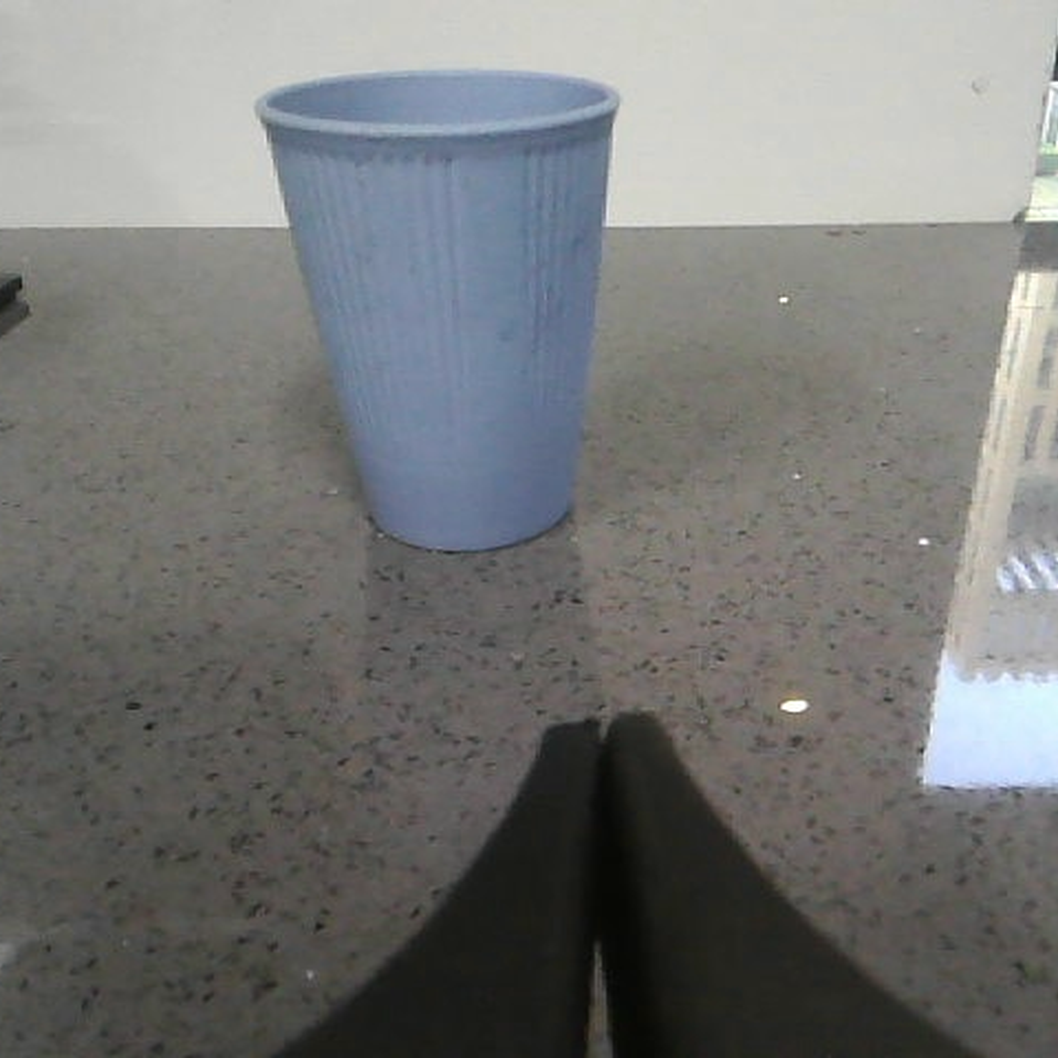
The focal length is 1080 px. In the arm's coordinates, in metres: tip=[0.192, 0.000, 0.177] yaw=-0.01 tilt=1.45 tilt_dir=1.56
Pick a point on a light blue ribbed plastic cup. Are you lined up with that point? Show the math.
Light blue ribbed plastic cup: pixel (441, 188)
Where the gripper would land, going straight down: below the image
Offset right in the image ~ -0.030 m
Offset up in the image ~ 0.137 m
Image right, in the arm's axes = (cos(yaw), sin(yaw)) = (cos(-0.01), sin(-0.01)) = (1.000, -0.010)
Image up, in the arm's axes = (-sin(yaw), cos(yaw)) = (0.010, 1.000)
Move = offset right * image right + offset up * image up = -0.030 * (1.000, -0.010) + 0.137 * (0.010, 1.000) = (-0.029, 0.137) m
Goal = tip + move = (0.192, 0.000) + (-0.029, 0.137) = (0.163, 0.137) m
Distance to move = sqrt((-0.029)**2 + 0.137**2) = 0.140 m
Lined up (within 0.02 m)? 0.140 >= 0.02, so no
